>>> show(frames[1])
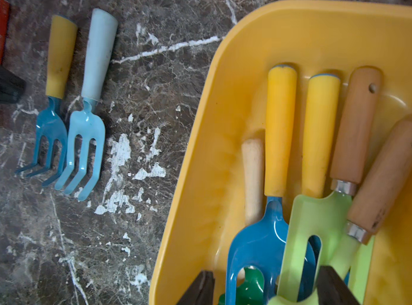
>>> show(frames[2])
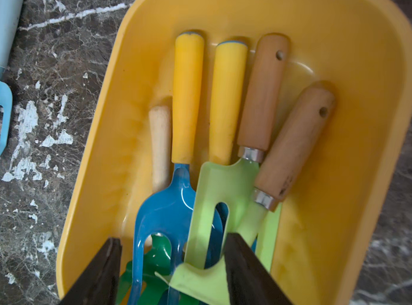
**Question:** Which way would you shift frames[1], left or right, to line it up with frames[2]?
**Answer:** Left

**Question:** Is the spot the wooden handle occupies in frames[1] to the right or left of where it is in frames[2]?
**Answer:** Right

